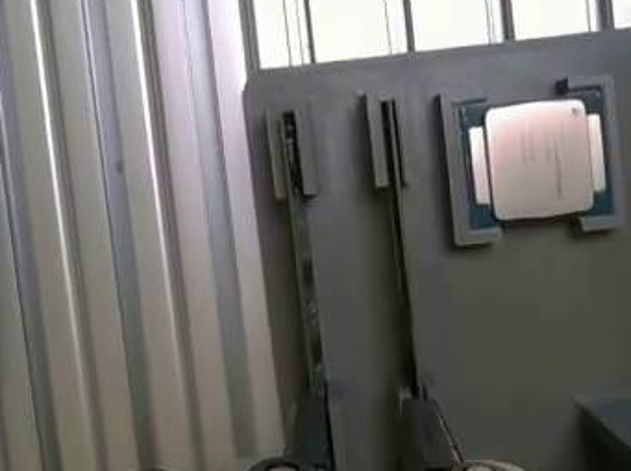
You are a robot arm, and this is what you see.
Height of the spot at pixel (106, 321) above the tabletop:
0 mm
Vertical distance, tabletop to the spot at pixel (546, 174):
18 mm
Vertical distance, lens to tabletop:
290 mm
